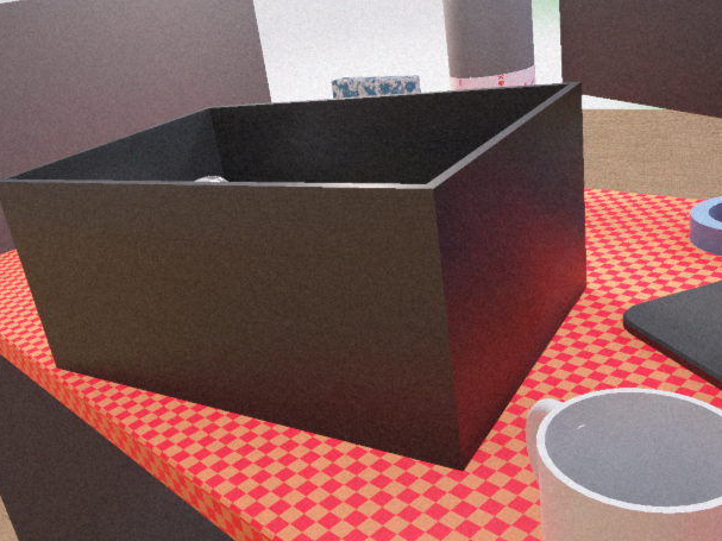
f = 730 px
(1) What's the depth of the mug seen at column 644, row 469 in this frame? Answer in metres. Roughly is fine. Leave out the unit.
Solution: 0.33
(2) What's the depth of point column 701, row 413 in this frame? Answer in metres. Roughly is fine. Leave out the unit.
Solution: 0.31
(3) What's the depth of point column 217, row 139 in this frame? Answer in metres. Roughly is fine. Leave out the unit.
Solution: 0.76
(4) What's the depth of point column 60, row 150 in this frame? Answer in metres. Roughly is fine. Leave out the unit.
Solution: 1.00
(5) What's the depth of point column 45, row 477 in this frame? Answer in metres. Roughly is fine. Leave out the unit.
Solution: 1.07
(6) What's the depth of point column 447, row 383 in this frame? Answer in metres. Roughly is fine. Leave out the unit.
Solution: 0.40
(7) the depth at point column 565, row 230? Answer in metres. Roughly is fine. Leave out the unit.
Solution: 0.56
